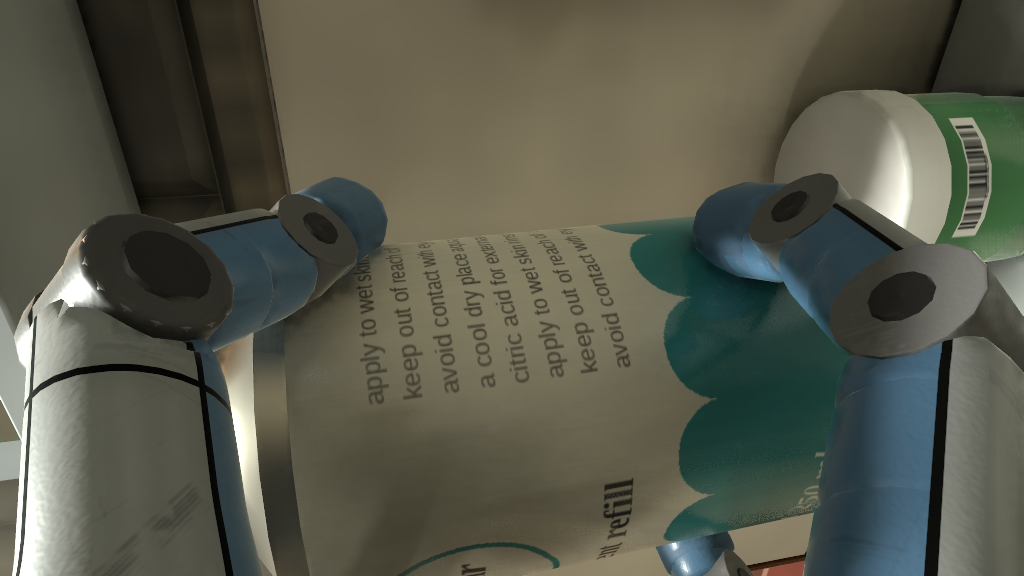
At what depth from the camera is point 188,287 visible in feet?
0.20

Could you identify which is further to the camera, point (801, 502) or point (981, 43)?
point (981, 43)

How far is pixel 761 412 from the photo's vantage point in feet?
0.32

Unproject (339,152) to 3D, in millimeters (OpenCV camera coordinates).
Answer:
(-64, -50, 228)

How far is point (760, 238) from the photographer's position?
86 millimetres

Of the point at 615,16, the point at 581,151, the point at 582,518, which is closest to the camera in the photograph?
the point at 582,518

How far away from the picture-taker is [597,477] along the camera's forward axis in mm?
91

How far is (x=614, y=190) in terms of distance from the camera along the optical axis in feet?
0.85

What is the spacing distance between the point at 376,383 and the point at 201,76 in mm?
169

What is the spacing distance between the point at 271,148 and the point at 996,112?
0.823 ft

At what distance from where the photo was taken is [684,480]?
0.10 metres

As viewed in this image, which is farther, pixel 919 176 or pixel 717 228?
pixel 919 176

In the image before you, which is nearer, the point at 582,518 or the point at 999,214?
the point at 582,518

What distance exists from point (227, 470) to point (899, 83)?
30.2 cm

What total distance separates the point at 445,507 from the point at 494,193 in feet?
0.58

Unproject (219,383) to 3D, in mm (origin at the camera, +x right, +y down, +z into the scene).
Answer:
(-28, 9, 58)

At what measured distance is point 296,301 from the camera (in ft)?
0.27

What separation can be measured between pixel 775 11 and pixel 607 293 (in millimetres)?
196

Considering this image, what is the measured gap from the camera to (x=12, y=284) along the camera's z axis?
140 millimetres

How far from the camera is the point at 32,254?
14.9 cm

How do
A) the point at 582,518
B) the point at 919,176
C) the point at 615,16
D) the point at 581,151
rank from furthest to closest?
the point at 581,151, the point at 615,16, the point at 919,176, the point at 582,518

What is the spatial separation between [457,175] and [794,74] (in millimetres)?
144

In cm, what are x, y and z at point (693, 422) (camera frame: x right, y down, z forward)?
(2.8, 2.1, 9.4)
